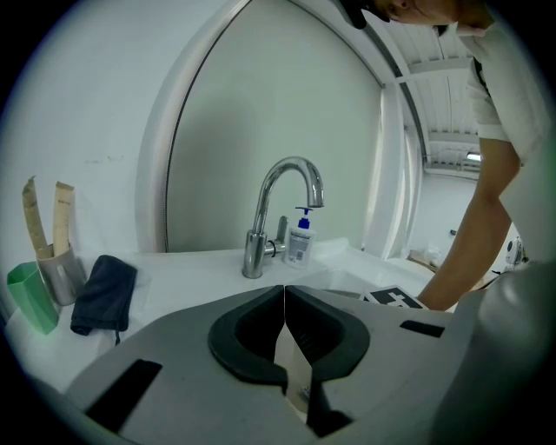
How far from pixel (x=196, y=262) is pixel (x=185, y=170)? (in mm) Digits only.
277
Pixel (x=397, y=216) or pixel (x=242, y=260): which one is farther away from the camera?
pixel (x=397, y=216)
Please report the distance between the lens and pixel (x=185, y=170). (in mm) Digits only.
332
